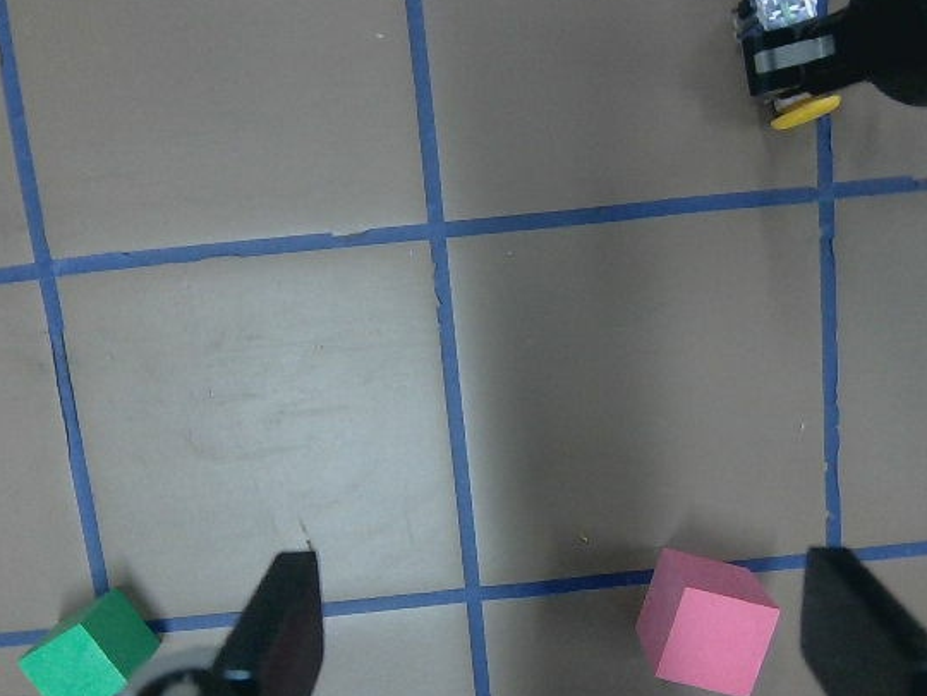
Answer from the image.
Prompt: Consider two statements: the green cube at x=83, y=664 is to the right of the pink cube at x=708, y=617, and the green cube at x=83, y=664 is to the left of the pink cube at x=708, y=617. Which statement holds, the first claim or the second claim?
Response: the second claim

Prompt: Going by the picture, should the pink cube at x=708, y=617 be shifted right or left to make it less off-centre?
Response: left

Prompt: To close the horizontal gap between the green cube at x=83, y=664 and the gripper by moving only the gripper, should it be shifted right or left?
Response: left

